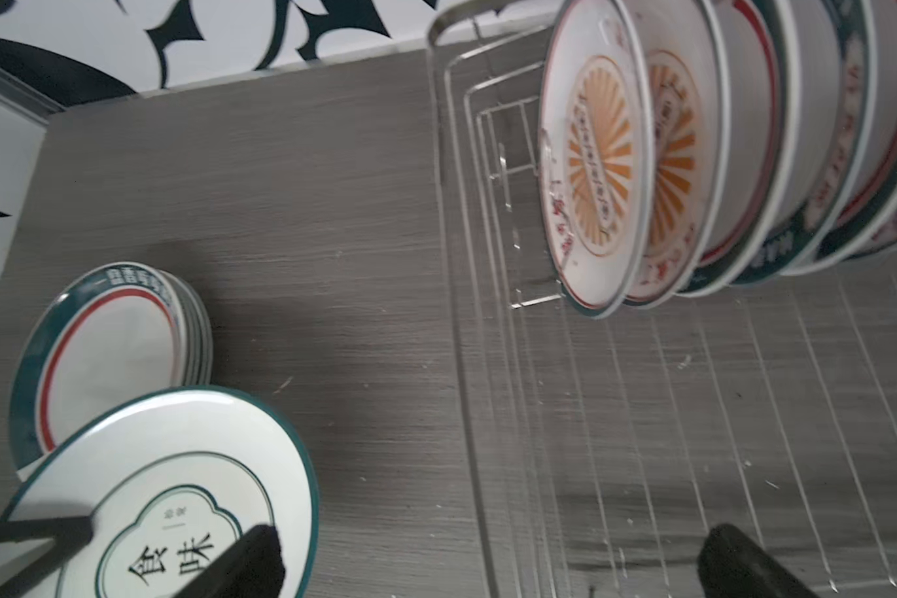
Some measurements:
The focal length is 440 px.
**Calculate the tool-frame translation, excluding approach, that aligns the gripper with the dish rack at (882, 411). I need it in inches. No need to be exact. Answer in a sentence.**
The in-plane displacement from the gripper axis to the dish rack at (882, 411) amounts to 10 in to the right and 4 in down.

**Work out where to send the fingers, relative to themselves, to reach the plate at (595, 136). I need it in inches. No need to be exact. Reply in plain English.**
Estimate: 2 in to the right, 2 in up and 8 in forward.

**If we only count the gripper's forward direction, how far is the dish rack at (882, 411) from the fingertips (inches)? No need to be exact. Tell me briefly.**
Still 6 in.

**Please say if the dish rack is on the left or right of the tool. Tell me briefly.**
Right for the dish rack.

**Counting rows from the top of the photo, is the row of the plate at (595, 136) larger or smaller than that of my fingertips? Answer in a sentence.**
The row number is smaller for the plate at (595, 136).

